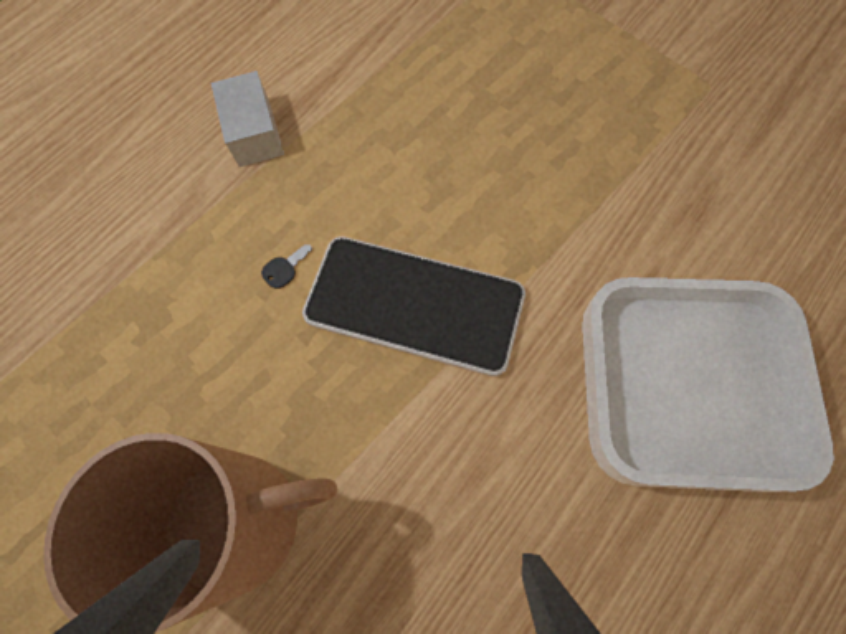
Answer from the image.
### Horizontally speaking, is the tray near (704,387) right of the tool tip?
yes

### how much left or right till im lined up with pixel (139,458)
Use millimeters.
133 mm left

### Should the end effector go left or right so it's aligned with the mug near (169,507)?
left

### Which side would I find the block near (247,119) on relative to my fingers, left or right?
left

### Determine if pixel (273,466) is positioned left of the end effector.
yes

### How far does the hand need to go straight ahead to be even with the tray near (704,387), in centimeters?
approx. 24.7 cm

